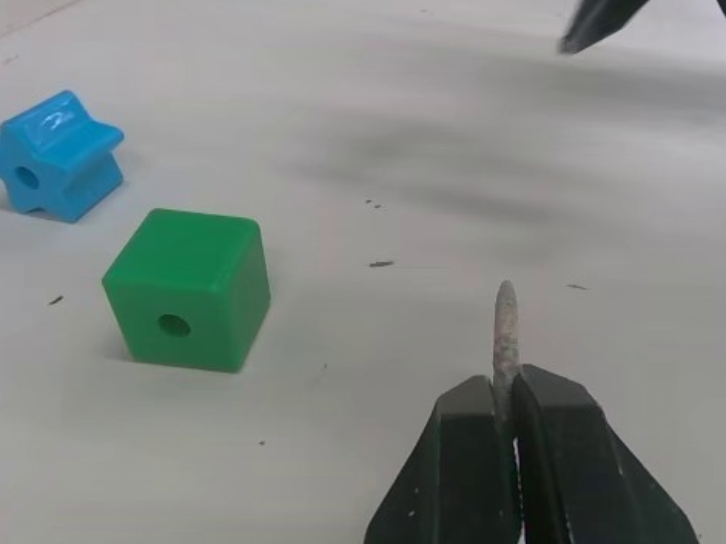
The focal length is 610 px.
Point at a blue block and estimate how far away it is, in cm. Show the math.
Position in the image: (51, 156)
Opposite edges: (10, 197), (98, 122)
Span in the image = √((98 − 10)² + (197 − 122)²) = 116 px
True span ≈ 3.7 cm
Distance = focal length × true span ÷ span in the image = 610 × 3.7 ÷ 116 = 19.5 cm
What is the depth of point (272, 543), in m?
0.12
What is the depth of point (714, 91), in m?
0.32
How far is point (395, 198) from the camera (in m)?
0.22
